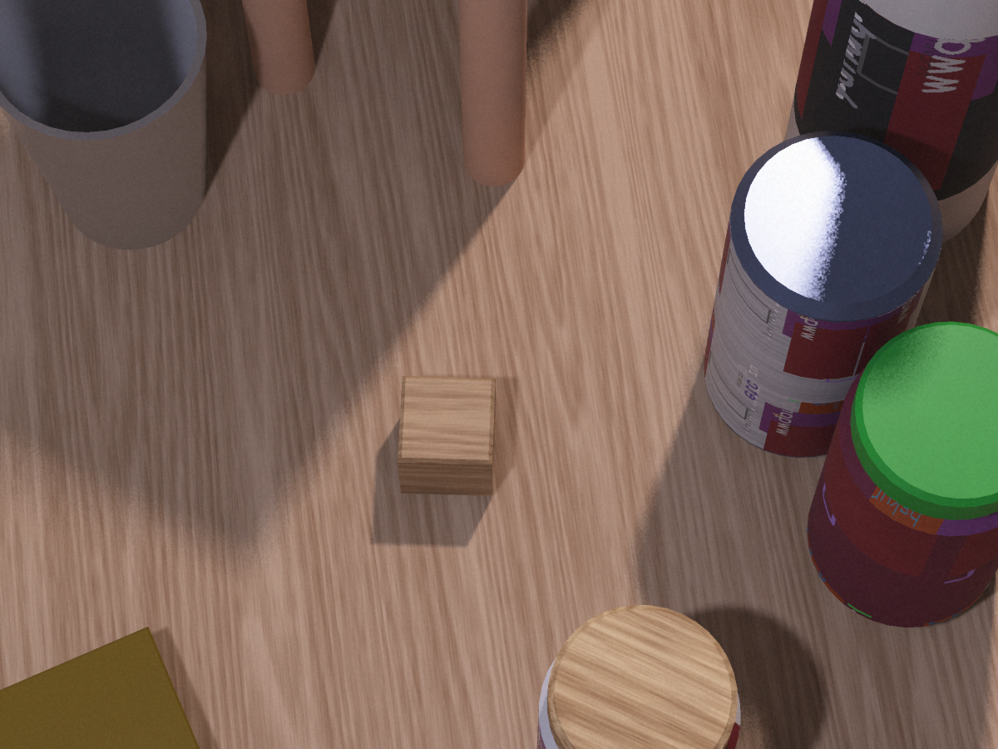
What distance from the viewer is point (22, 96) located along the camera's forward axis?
874mm

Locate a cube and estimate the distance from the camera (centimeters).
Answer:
[447, 435], 85.9 centimeters

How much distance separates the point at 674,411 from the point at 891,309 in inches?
5.23

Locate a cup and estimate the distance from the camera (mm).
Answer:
(106,90), 917 mm

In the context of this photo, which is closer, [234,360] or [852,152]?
[852,152]

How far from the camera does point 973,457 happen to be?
2.506 ft

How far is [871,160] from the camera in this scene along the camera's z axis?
0.798 m

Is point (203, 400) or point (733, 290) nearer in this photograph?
point (733, 290)

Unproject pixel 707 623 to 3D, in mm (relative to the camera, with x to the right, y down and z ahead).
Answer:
(71, 84, 865)

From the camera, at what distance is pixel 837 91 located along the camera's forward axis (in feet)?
2.761

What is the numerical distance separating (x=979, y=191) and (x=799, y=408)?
11.7cm

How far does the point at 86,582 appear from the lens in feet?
2.859

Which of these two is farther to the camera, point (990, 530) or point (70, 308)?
point (70, 308)

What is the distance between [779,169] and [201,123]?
0.671 feet

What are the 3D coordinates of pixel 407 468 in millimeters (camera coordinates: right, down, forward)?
(-31, 32, 861)

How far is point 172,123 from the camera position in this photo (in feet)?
2.750

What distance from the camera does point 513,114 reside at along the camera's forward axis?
88.7cm

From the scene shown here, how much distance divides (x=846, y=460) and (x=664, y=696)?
9.5cm

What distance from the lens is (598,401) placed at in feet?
2.946
